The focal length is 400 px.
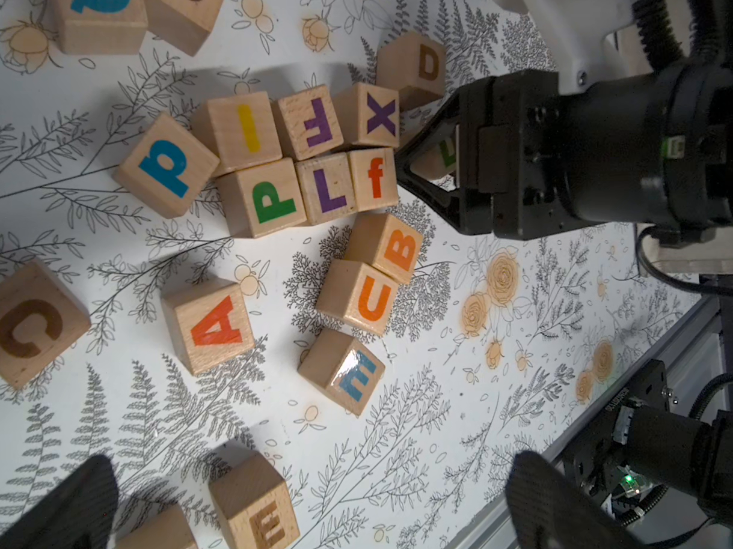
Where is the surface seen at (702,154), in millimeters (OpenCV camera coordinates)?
(105, -37, 143)

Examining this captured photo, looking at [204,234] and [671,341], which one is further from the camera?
[671,341]

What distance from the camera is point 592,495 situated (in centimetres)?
41.7

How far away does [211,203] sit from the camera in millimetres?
189

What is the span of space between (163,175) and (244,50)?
8.6 centimetres

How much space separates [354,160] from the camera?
0.206 metres

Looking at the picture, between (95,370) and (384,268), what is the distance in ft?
0.478

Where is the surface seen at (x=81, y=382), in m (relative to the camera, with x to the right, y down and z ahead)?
(-0.122, 0.043, 0.160)

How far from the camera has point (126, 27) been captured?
0.135 metres

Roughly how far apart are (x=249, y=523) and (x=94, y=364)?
9.5cm

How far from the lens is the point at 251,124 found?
0.169 metres

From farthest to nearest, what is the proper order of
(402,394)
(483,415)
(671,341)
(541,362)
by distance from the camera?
(671,341)
(541,362)
(483,415)
(402,394)

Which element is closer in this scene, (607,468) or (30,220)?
(30,220)

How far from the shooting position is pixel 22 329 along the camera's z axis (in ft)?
0.404

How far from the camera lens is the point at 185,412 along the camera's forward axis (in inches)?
7.49

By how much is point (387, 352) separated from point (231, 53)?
0.189 m

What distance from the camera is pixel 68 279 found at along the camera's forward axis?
154 mm

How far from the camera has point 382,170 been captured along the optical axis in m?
0.218

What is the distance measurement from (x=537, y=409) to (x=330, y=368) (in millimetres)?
242

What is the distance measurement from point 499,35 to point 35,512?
0.370 metres

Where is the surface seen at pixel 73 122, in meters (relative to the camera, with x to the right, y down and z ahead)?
(-0.122, -0.059, 0.149)

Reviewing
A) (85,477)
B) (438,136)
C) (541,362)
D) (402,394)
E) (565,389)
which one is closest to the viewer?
(85,477)

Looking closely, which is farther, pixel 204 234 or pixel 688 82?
pixel 204 234
